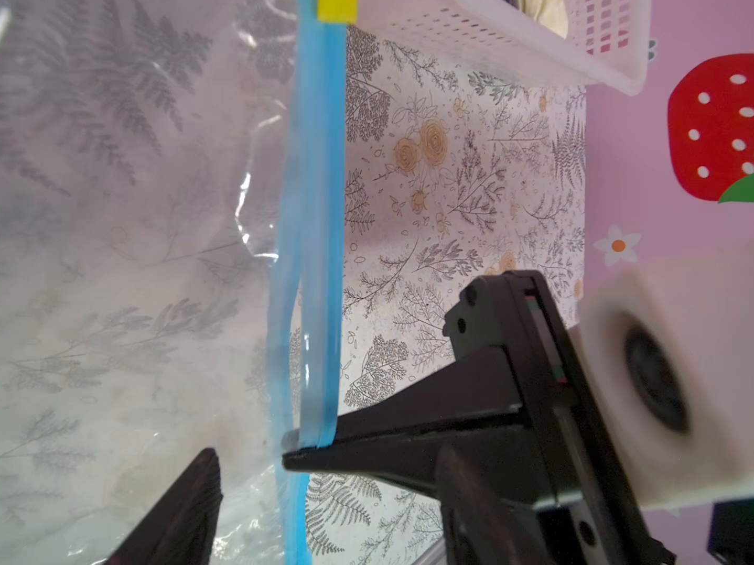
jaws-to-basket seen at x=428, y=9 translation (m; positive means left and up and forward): -0.06, +0.12, +0.19
